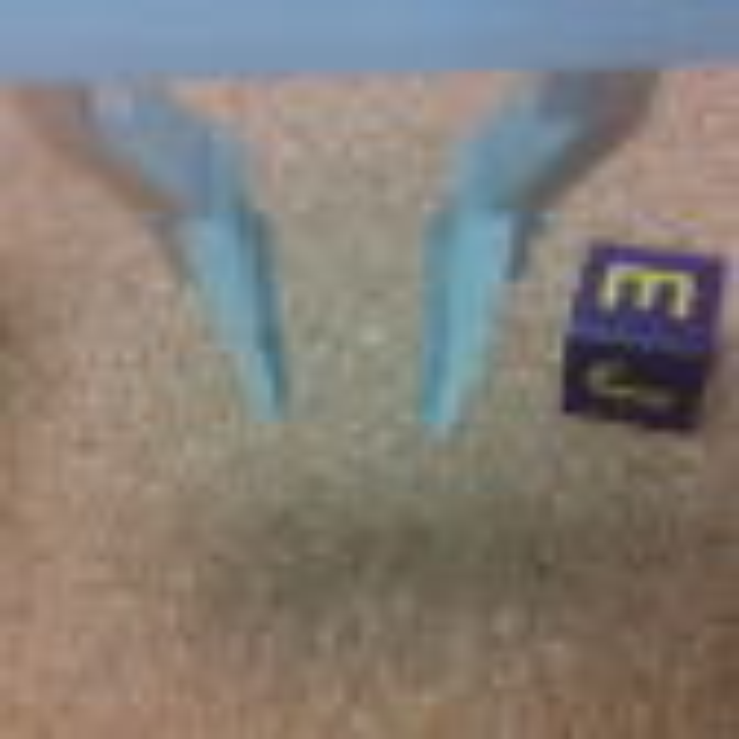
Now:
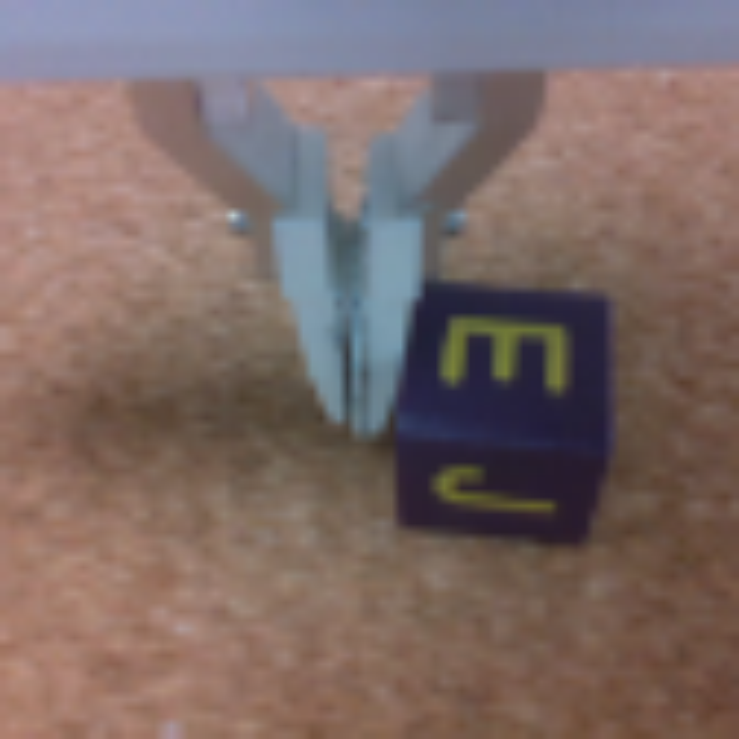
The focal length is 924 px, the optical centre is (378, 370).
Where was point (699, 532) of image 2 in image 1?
out of view
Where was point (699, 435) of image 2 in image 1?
out of view
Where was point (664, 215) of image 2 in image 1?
out of view
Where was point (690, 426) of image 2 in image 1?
out of view
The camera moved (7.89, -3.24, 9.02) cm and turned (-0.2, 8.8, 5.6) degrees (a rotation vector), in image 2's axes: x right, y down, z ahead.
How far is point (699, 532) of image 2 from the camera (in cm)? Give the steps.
Same point in image 1: out of view, so can't triangulate
Estimated depth ≈ 17.5 cm
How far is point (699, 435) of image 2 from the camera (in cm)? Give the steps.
Same point in image 1: out of view, so can't triangulate
Estimated depth ≈ 18.7 cm
